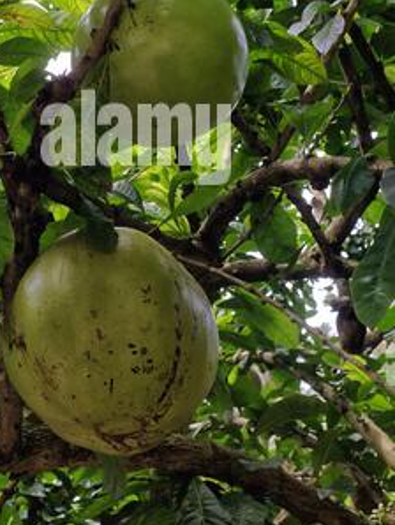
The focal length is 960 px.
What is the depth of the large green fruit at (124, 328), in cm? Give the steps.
Edge pixels: (117, 226), (115, 457)
Physical size: about 21.7 cm
Apparent size = sqrt((117 - 115)^2 + (457 - 226)^2) = 231 px
Distance from the camera = focal length * physical size / apparent size = 960 * 21.7 / 231 = 90.2 cm
